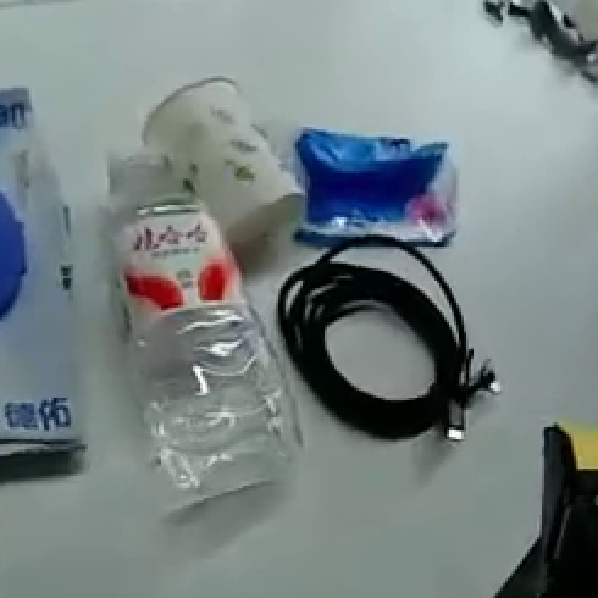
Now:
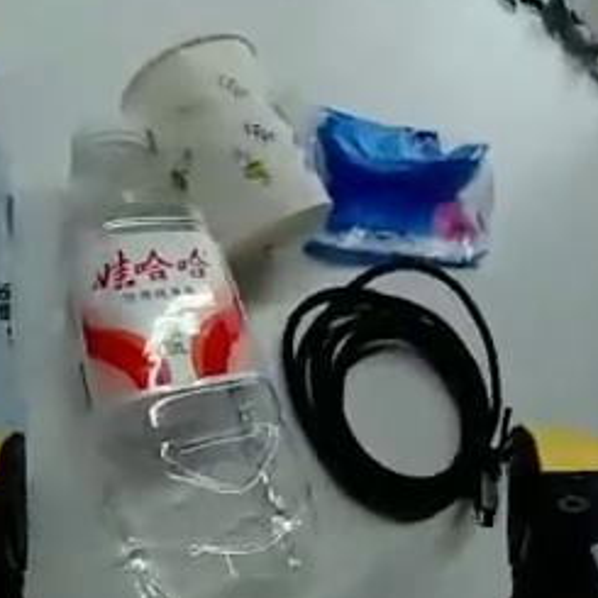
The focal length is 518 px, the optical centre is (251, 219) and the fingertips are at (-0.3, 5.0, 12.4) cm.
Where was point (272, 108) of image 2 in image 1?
[253, 128]
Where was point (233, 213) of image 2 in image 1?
[228, 205]
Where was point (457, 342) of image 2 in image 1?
[425, 300]
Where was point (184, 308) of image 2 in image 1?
[192, 261]
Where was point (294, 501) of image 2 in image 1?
[286, 410]
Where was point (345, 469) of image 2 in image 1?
[332, 396]
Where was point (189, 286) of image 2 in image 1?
[195, 248]
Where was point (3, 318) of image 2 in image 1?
[67, 289]
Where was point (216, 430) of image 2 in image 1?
[223, 364]
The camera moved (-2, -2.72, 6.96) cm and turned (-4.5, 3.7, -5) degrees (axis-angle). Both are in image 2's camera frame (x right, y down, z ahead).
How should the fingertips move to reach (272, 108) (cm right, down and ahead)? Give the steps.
Match in image 1: (253, 128)
Lens distortion: small
Corrected for the turn = (253, 128) rotated by (4.5, -3.7, 5) degrees = (229, 84)
Disparity in x = 229 - 272 = -43 px
Pixels from centre = 229 - 251 = -22 px
Depth = (focal length * move right - pixels from centre * move ahead) / disparity = (518 * (-2) - (-22) * 6.96) / (-43) = (-1036 - (-153.12)) / (-43) = -882.88 / (-43) = 20.5 cm
Right of the camera = (x - centre x) * depth / focal length = (272 - 251) * 20.5 / 518 = 0.8 cm
Down from the camera = (y - centre y) * depth / focal length = (108 - 219) * 20.5 / 518 = -4.4 cm
Offset = (right, down, depth) - fingertips = (0.8, -4.4, 20.5) - (-0.3, 5.0, 12.4) = (1.1, -9.4, 8.1) cm
Between the fingers? no
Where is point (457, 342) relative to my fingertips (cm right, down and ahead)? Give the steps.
Match in image 1: (425, 300)
Lens distortion: too large to triangulate
Depth: about 23.6 cm
Right of the camera: about 10.2 cm
Down from the camera: about 6.1 cm
Offset = (right, down, depth) - fingertips = (10.2, 6.1, 23.6) - (-0.3, 5.0, 12.4) = (10.5, 1.1, 11.2) cm
Between the fingers? no
